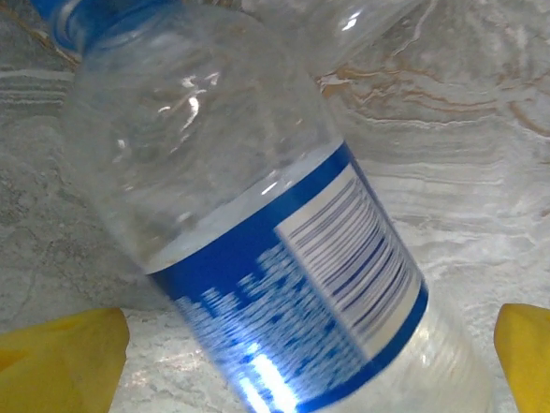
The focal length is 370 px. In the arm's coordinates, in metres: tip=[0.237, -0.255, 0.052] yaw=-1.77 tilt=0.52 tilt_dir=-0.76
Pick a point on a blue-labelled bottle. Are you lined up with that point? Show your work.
Blue-labelled bottle: pixel (306, 277)
Spot straight below the gripper: (309, 327)
Offset right in the image ≈ -0.008 m
Offset up in the image ≈ 0.019 m
Image right, in the arm's axes = (cos(yaw), sin(yaw)) = (cos(-1.77), sin(-1.77)) = (-0.198, -0.980)
Image up, in the arm's axes = (-sin(yaw), cos(yaw)) = (0.980, -0.198)
Move = offset right × image right + offset up × image up = -0.008 × (-0.198, -0.980) + 0.019 × (0.980, -0.198) = (0.020, 0.004) m
New position = tip + move = (0.237, -0.255) + (0.020, 0.004) = (0.257, -0.251) m
Distance to move = √(0.020² + 0.004²) = 0.02040 m
Lined up (within 0.02 m)? 0.02040 ≥ 0.02, so no
